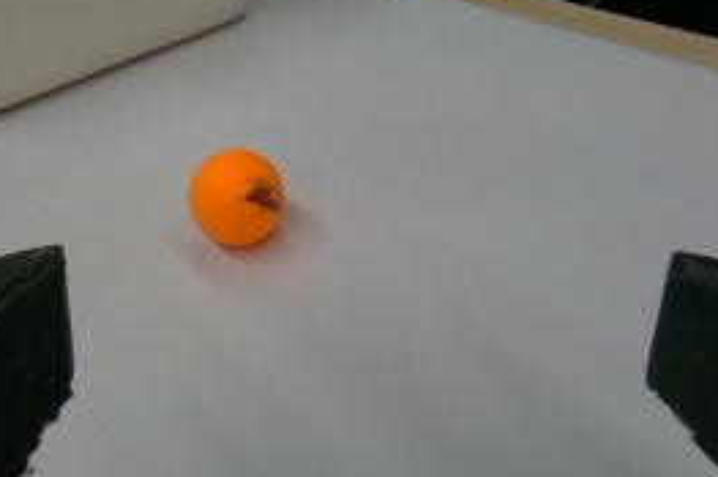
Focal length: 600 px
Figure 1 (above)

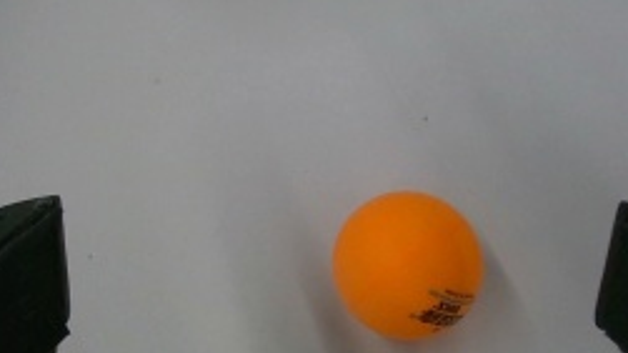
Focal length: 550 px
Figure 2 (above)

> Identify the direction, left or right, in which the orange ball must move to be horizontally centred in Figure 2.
left
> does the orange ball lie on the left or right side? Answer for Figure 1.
left
